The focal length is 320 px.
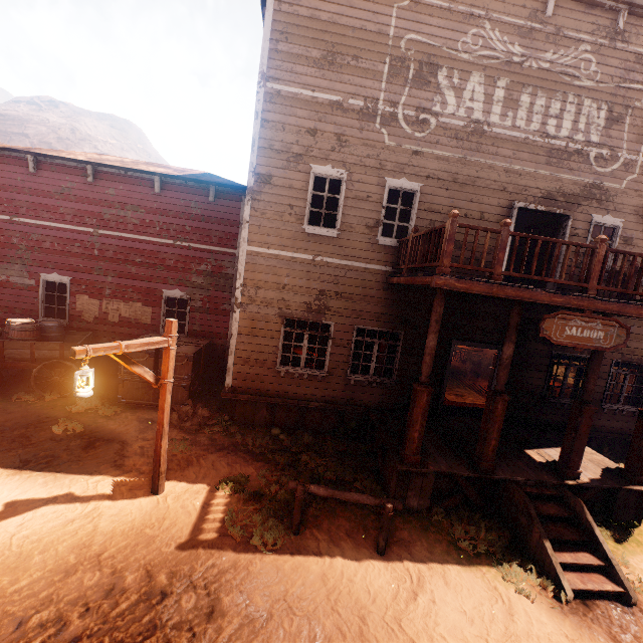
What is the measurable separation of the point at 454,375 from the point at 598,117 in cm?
1025

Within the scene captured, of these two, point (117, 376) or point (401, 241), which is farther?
point (117, 376)

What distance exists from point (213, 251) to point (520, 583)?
450 inches

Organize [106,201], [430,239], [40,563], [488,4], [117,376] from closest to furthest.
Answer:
[40,563] → [430,239] → [488,4] → [106,201] → [117,376]

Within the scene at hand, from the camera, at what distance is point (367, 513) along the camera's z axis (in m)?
6.41

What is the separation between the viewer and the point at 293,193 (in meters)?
8.38

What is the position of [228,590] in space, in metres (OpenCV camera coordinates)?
(-1.31, 3.79, 4.54)

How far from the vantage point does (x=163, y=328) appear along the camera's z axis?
452 inches

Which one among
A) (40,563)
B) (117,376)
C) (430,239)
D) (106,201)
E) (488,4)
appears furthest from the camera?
(117,376)

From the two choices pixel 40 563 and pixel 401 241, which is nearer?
pixel 40 563

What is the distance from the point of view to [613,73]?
338 inches

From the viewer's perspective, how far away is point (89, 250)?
10.9 m

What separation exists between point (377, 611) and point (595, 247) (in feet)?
23.2

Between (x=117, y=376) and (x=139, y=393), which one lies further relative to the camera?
(x=117, y=376)

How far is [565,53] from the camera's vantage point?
27.6ft

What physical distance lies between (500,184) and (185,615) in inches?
435

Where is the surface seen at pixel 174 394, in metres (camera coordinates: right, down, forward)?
(-4.44, 2.19, 9.69)

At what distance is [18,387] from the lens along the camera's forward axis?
381 inches

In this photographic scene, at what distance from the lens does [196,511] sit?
5863 millimetres

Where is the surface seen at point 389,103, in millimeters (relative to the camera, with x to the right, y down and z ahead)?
(1744, -5592, 8266)

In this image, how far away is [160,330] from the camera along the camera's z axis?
11.4 metres

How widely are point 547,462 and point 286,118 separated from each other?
10506 mm

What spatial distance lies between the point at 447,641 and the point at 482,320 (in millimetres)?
7206
